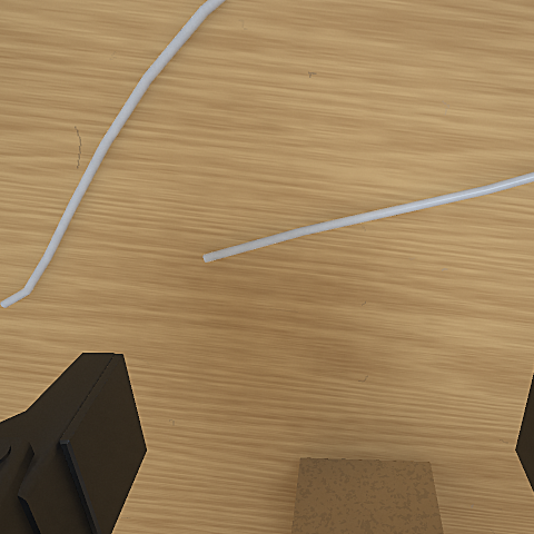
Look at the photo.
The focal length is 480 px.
The Euclidean distance from the gripper fingertips to the spot at [223, 231] is 14.7 cm.
The Euclidean distance from the gripper fingertips to the spot at [256, 94] is 14.5 cm.
The Euclidean distance from the gripper fingertips to the spot at [295, 83] is 14.3 cm.
